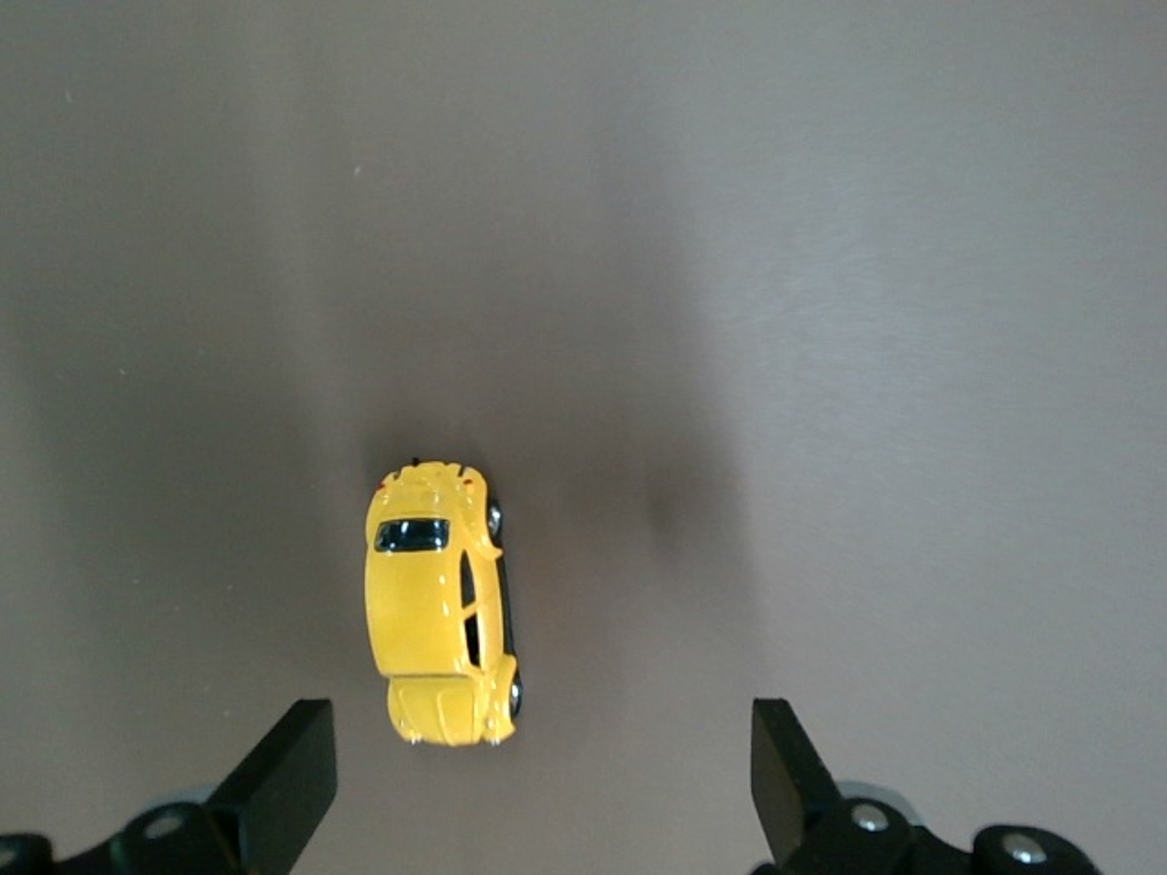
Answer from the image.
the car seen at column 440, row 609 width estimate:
0.049m
